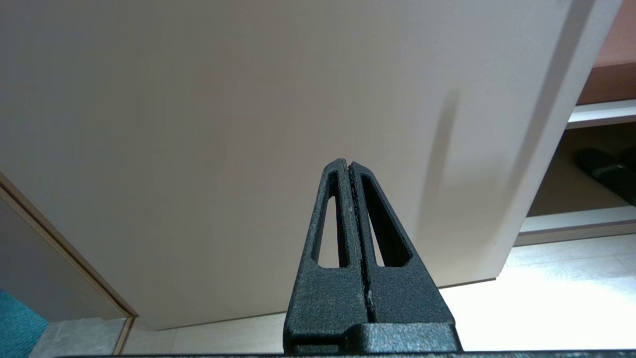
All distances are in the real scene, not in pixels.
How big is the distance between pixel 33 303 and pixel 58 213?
468 millimetres

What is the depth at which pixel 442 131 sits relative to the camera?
544mm

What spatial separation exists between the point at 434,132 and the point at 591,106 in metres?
0.428

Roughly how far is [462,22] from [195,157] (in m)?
0.435

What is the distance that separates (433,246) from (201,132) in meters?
0.557

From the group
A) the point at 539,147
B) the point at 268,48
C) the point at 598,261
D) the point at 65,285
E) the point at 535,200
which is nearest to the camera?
the point at 268,48

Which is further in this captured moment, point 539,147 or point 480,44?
point 539,147

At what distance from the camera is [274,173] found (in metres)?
0.557

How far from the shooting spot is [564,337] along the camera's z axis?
771mm

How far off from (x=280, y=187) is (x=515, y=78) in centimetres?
41.4

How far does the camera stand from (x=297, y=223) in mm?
643

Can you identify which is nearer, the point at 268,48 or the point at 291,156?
the point at 268,48

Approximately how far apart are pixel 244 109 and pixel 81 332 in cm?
83.6

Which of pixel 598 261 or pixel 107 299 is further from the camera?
pixel 598 261

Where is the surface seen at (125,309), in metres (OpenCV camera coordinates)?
(-0.494, 0.324, 0.818)

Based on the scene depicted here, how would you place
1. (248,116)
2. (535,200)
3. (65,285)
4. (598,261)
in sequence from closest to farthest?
(248,116) < (65,285) < (598,261) < (535,200)

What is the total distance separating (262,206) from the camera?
23.71 inches

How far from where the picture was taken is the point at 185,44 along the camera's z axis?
409 mm

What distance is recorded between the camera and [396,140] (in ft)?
1.786

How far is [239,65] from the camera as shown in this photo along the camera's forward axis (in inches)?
17.10

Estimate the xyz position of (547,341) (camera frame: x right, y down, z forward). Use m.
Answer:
(0.538, 0.378, 0.765)

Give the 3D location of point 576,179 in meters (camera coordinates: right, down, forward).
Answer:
(0.822, -0.009, 1.037)

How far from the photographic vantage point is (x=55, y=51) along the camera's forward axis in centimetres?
39.6
